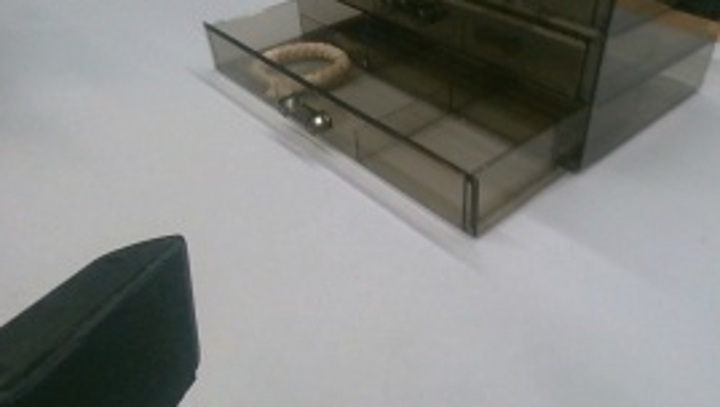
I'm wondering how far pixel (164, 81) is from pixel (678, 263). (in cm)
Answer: 31.3 cm
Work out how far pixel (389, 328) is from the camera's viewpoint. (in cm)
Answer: 21.0 cm
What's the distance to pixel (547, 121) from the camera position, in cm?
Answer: 27.9 cm
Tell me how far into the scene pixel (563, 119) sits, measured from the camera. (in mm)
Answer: 256 mm
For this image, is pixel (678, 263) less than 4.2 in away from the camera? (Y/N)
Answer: N
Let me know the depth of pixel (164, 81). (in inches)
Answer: 15.0 in
